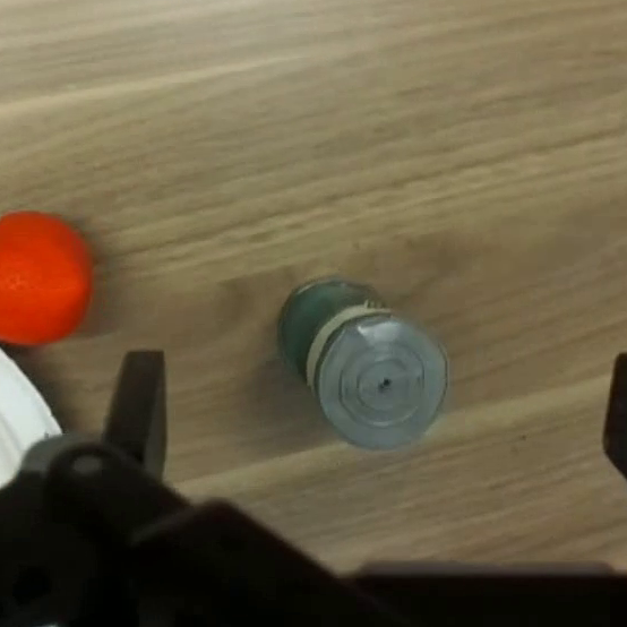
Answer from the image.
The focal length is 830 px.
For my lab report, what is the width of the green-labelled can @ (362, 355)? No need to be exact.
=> Approx. 4 centimeters.
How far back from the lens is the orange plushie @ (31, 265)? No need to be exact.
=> Approx. 27 centimeters.
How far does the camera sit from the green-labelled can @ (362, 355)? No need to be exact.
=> Approx. 26 centimeters.
